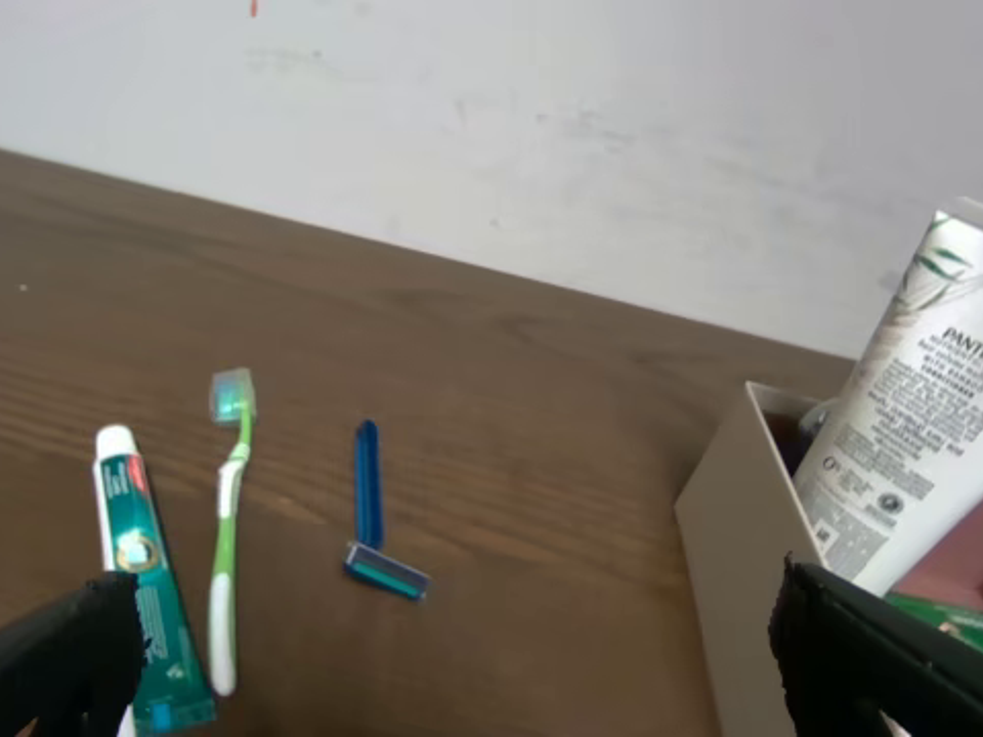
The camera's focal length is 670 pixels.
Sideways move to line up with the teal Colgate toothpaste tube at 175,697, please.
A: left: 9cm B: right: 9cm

A

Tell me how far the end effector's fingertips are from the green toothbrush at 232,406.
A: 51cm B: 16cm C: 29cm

C

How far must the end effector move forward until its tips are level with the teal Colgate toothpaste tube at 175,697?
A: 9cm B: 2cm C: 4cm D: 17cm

A

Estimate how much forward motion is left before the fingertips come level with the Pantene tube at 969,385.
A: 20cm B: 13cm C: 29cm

B

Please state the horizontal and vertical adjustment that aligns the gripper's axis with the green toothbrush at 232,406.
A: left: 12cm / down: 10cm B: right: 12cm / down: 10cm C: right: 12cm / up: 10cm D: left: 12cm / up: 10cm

A

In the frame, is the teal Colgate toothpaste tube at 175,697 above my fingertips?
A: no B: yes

A

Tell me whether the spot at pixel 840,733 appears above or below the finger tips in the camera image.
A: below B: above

A

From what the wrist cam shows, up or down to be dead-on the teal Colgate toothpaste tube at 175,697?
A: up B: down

B

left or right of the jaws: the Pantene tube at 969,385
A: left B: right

B

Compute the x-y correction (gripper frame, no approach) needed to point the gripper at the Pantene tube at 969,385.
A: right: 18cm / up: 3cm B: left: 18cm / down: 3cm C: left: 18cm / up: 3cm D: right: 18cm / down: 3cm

D

